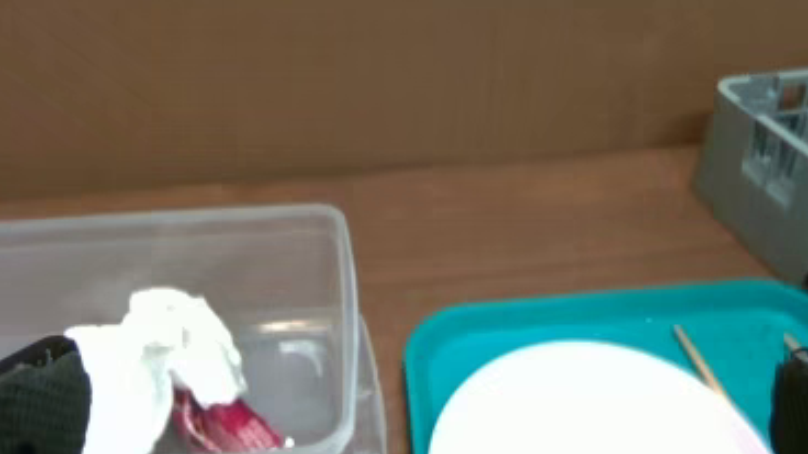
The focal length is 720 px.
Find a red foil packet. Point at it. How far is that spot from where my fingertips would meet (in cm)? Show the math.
Where the fingertips would meet: pixel (428, 377), depth ~ 9.5 cm
Red foil packet: pixel (220, 428), depth ~ 39.4 cm
Forward = object depth - fingertip depth = 39.4 - 9.5 = 29.9 cm
Right of the fingertips ~ -11.9 cm
Down from the fingertips ~ 13.5 cm
Straight-line distance = sqrt(forward**2 + right**2 + down**2) = sqrt(29.9**2 + (-11.9)**2 + 13.5**2) = 34.9 cm
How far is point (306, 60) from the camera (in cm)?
62.6
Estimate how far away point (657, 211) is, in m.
0.634
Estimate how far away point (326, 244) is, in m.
0.450
